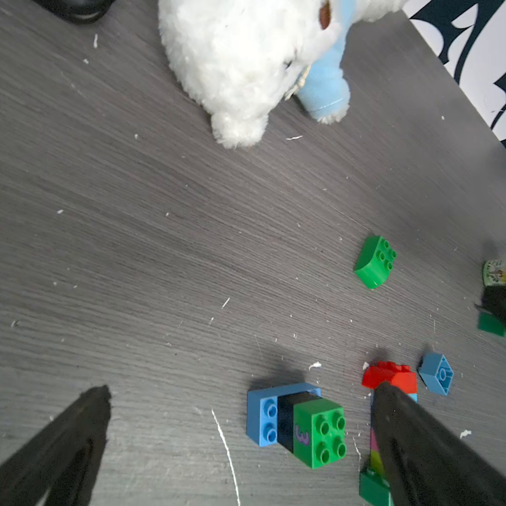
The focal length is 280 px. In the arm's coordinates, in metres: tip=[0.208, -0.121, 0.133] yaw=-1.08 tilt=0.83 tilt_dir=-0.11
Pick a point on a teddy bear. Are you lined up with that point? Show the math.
Teddy bear: at (241, 57)
Going straight down, the gripper lands at: (146, 351)
Error right in the picture ≈ 0.029 m
Error up in the picture ≈ 0.171 m
Picture right, in the arm's axes = (cos(yaw), sin(yaw)) = (cos(-1.08), sin(-1.08)) = (0.471, -0.882)
Picture up, in the arm's axes = (-sin(yaw), cos(yaw)) = (0.882, 0.471)
Move = error right * picture right + error up * picture up = 0.029 * (0.471, -0.882) + 0.171 * (0.882, 0.471) = (0.164, 0.055) m
New position = tip + move = (0.208, -0.121) + (0.164, 0.055) = (0.372, -0.066) m
Distance to move = sqrt(0.164^2 + 0.055^2) = 0.173 m
Lined up (within 0.02 m)? 0.173 >= 0.02, so no
